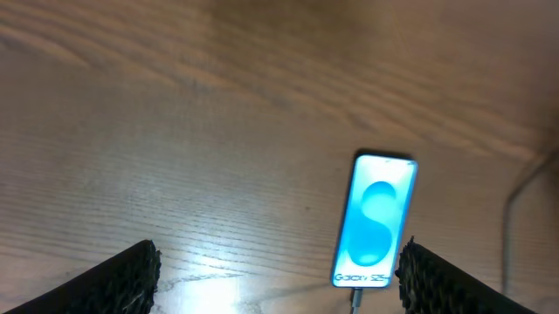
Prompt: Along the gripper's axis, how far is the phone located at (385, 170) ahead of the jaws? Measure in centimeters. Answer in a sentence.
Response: The along-axis distance from the fingertips to the phone works out to 19.9 cm.

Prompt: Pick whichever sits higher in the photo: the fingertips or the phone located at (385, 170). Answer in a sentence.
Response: In the photo, the phone located at (385, 170) appears higher than the fingertips.

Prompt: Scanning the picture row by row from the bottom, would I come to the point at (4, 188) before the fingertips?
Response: No.

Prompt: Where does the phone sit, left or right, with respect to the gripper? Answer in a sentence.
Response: Aligning the TCP with the phone requires a shift to the right.

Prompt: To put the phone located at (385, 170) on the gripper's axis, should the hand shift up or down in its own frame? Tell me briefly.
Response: You'd move down.

